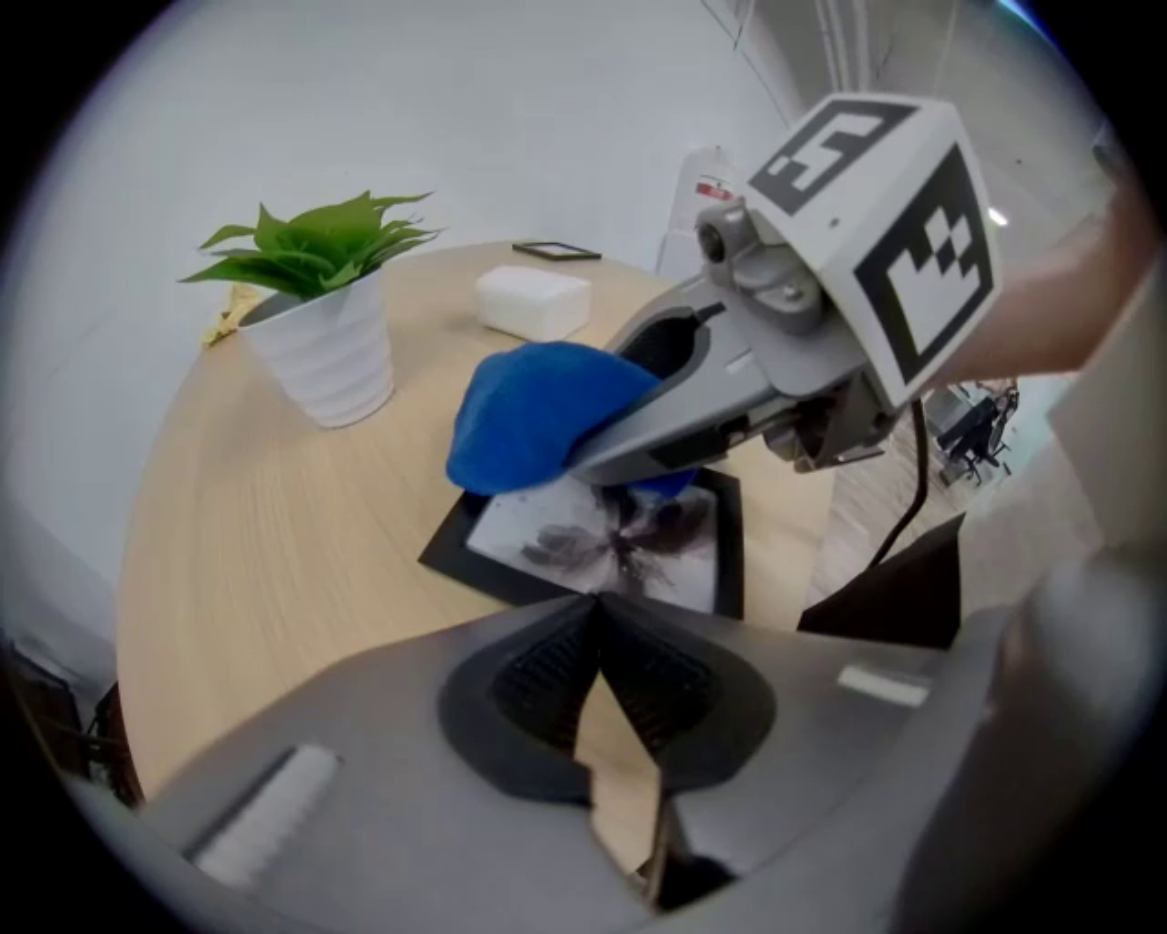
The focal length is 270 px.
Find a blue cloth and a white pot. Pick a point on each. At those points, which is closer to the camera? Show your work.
Blue cloth: pixel (533, 396), depth: about 11.3 cm
White pot: pixel (341, 374), depth: about 14.1 cm
Compare the depths: 11.3 < 14.1
Answer: blue cloth
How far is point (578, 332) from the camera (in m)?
0.301
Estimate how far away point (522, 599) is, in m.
0.112
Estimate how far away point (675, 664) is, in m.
0.061
